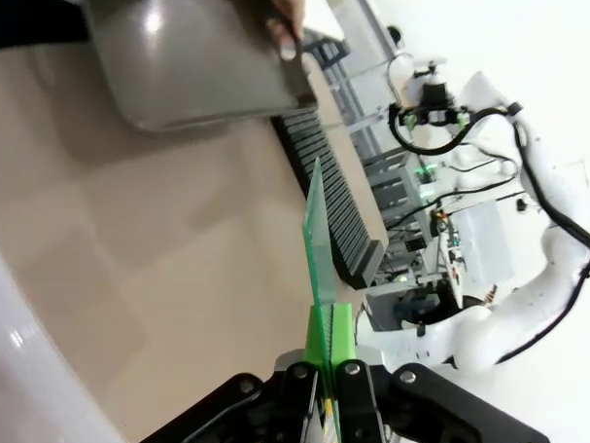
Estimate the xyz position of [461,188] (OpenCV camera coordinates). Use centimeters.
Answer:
(121.0, -24.5, 237.2)

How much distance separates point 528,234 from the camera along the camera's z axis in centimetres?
266.7

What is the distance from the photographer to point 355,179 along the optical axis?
2.959 ft

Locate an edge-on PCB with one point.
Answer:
[317,239]

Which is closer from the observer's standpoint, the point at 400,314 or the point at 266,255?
the point at 266,255

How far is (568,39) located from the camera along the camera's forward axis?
8.521 ft

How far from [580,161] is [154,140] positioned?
4.410m

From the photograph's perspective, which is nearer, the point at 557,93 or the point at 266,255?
the point at 266,255

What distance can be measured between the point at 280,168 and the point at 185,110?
0.905ft

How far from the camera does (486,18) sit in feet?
9.523

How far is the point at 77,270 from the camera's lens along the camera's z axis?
0.271 metres

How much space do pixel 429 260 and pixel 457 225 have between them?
1.380 feet

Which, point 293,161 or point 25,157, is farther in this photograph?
point 293,161

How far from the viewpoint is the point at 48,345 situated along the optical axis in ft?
0.742

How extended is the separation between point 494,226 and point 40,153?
8.839ft

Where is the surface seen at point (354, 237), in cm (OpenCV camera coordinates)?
(12.9, 3.4, 75.9)

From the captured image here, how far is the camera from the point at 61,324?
0.243 meters

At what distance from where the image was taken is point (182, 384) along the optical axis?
0.330m
